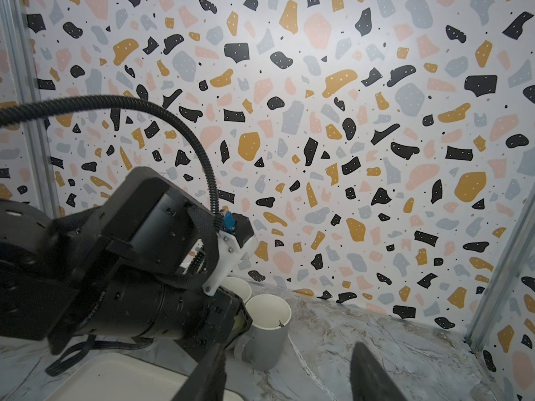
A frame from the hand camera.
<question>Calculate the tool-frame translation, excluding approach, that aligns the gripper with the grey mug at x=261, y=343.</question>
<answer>40 mm to the left / 257 mm down</answer>
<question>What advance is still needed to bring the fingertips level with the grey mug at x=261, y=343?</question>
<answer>202 mm</answer>
